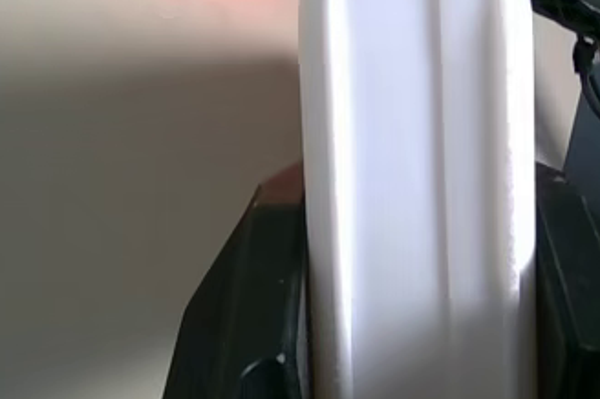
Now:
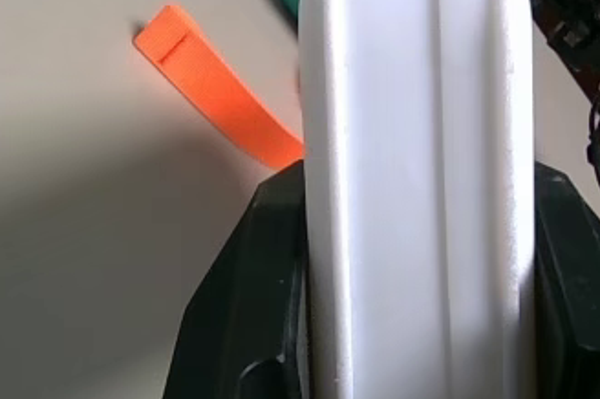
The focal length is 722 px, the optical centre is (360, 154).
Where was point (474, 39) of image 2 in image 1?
moved
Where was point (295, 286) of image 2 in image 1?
on the gripper
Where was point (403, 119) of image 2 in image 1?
moved
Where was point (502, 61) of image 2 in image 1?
moved
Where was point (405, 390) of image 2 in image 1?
moved
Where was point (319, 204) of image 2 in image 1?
moved
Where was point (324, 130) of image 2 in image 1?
moved
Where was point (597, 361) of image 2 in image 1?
on the gripper
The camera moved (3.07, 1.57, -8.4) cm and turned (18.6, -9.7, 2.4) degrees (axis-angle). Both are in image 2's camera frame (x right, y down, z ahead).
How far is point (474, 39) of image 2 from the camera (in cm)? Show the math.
Same point in image 1: it moved, so can't triangulate
Depth by eye ≈ 9.2 cm
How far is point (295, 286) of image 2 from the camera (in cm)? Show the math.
Same point in image 1: it moves with the camera, so can't triangulate
Depth by eye ≈ 9.0 cm
